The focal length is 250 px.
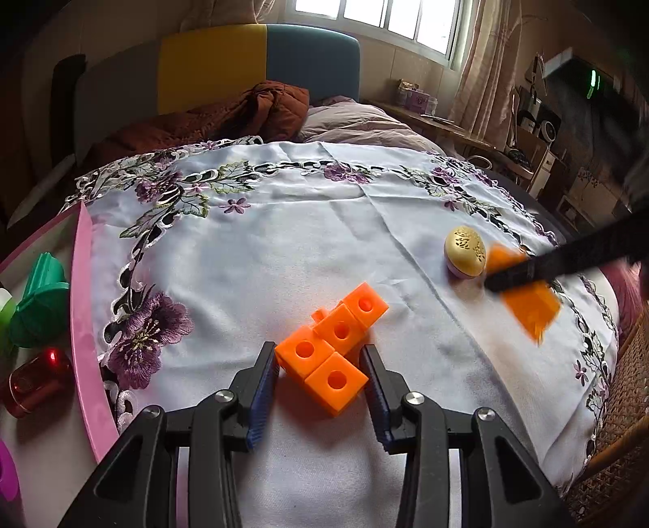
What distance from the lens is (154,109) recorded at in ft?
1.727

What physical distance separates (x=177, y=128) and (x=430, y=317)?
0.701 m

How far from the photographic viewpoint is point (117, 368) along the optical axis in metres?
0.097

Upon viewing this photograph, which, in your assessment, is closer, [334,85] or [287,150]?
[287,150]

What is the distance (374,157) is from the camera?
35.2cm

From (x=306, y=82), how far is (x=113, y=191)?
0.775 meters

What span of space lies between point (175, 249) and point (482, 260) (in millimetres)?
234

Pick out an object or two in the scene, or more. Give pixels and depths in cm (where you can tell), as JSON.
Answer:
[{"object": "red can", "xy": [35, 380]}, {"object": "orange blocks", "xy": [331, 345], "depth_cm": 10.7}, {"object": "cloth", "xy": [284, 228], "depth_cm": 19.4}, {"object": "green toy", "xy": [39, 309]}, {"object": "pink tray", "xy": [83, 301]}]

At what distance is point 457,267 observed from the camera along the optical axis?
0.571 feet

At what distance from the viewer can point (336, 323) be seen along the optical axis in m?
0.112

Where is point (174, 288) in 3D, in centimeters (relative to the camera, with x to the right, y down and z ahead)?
(-8.9, 0.3, 13.5)

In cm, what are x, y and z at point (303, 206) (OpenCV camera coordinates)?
(-1.4, -7.0, 22.0)

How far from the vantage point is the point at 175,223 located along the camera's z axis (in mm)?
177

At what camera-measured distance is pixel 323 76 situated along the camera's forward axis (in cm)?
67.1

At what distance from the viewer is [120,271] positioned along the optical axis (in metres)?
0.148

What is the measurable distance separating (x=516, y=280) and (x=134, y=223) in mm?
301

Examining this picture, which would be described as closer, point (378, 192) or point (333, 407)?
point (333, 407)

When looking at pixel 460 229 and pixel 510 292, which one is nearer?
pixel 510 292
